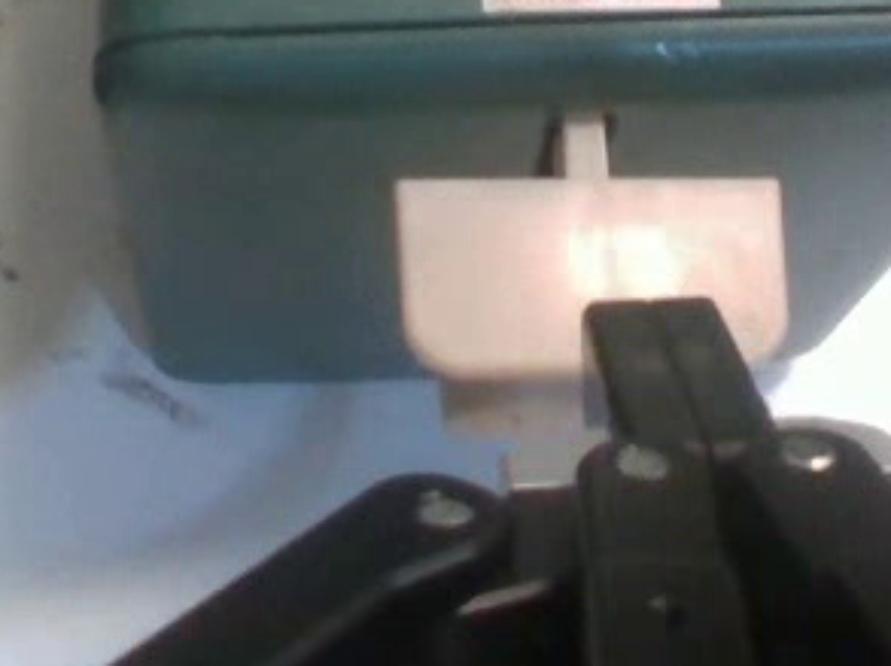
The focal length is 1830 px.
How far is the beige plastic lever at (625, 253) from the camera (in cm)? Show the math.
Actual size ≈ 5.2 cm
Edges: (406, 333), (780, 198)
Apparent size = sqrt((780 - 406)^2 + (333 - 198)^2) = 398 px
Distance = focal length * actual size / apparent size = 1830 * 5.2 / 398 = 23.9 cm
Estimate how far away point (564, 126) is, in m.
0.243
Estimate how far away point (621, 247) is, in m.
0.234
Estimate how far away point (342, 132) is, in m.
0.242
